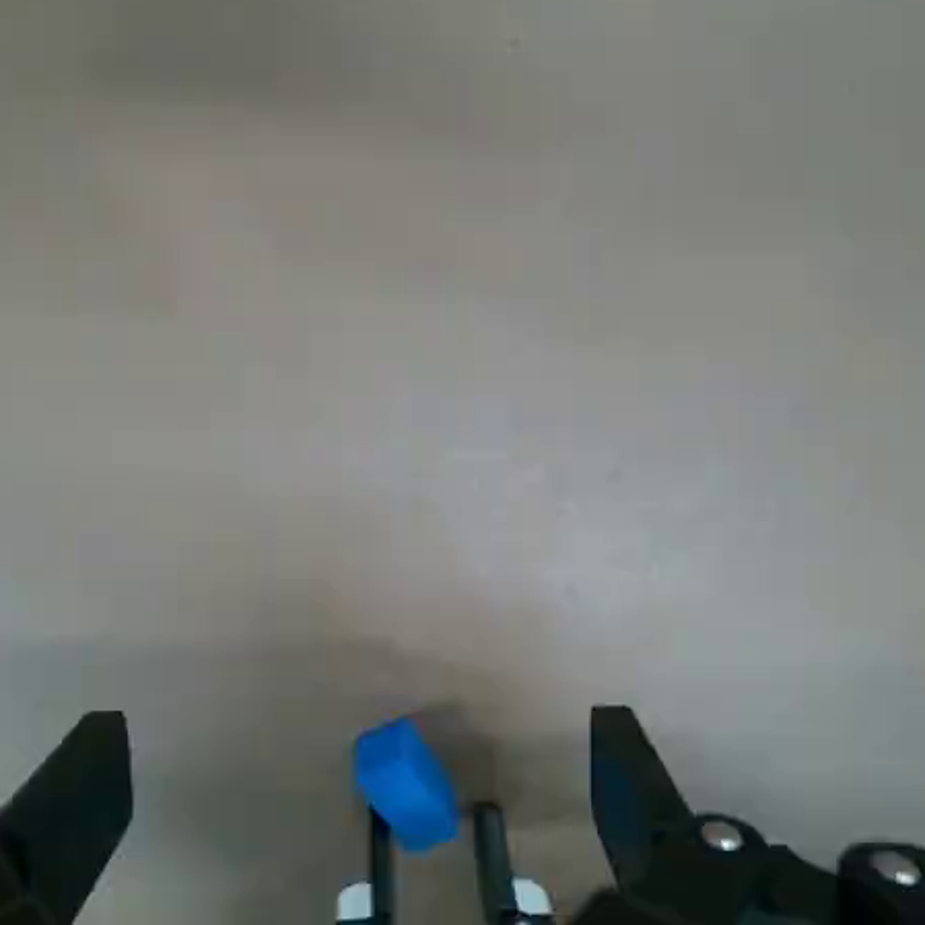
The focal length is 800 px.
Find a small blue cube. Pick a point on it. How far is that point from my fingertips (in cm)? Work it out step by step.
Where the fingertips would meet: at (366, 713), depth ≈ 15.6 cm
Small blue cube: at (400, 775), depth ≈ 25.4 cm
Ahead = object depth − fingertip depth = 25.4 − 15.6 = 9.8 cm
Right of the fingertips ≈ 0.5 cm
Down from the fingertips ≈ 5.5 cm
Distance = √(ahead² + right² + down²) = √(9.8² + 0.5² + 5.5²) = 11.2 cm
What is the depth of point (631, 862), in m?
0.11
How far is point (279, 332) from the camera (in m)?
0.23
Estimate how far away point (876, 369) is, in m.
0.24
